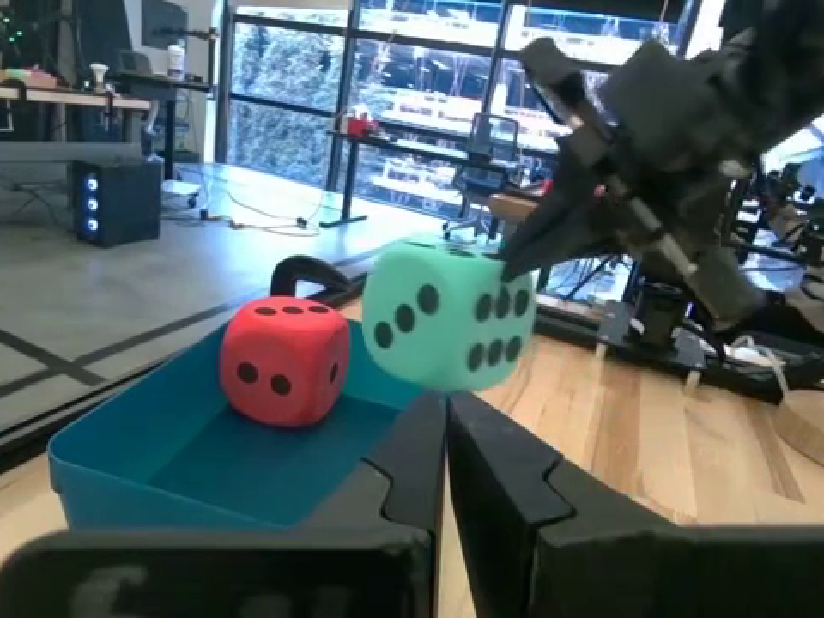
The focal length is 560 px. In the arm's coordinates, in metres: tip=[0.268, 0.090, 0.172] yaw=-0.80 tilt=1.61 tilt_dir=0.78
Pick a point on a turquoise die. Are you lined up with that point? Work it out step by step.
Turquoise die: pixel (448, 316)
Spot straight below the gripper: below the picture
Gap right in the picture ≈ 0.023 m
Gap up in the picture ≈ 0.193 m
Picture right, in the arm's axes = (cos(yaw), sin(yaw)) = (cos(-0.80), sin(-0.80)) = (0.697, -0.717)
Picture up, in the arm's axes = (-sin(yaw), cos(yaw)) = (0.717, 0.697)
Move = gap right · picture right + gap up · picture up = 0.023 · (0.697, -0.717) + 0.193 · (0.717, 0.697) = (0.154, 0.118) m
Goal = tip + move = (0.268, 0.090) + (0.154, 0.118) = (0.422, 0.208) m
Length of the move = √(0.154² + 0.118²) = 0.194 m
Lined up (within 0.02 m)? 0.194 ≥ 0.02, so no
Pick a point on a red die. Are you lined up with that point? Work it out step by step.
Red die: pixel (285, 357)
Spot straight below the gripper: below the picture
Gap right in the picture ≈ -0.074 m
Gap up in the picture ≈ 0.270 m
Picture right, in the arm's axes = (cos(yaw), sin(yaw)) = (cos(-0.80), sin(-0.80)) = (0.697, -0.717)
Picture up, in the arm's axes = (-sin(yaw), cos(yaw)) = (0.717, 0.697)
Move = gap right · picture right + gap up · picture up = -0.074 · (0.697, -0.717) + 0.270 · (0.717, 0.697) = (0.142, 0.241) m
Goal = tip + move = (0.268, 0.090) + (0.142, 0.241) = (0.410, 0.331) m
Length of the move = √(0.142² + 0.241²) = 0.280 m
Lined up (within 0.02 m)? 0.280 ≥ 0.02, so no
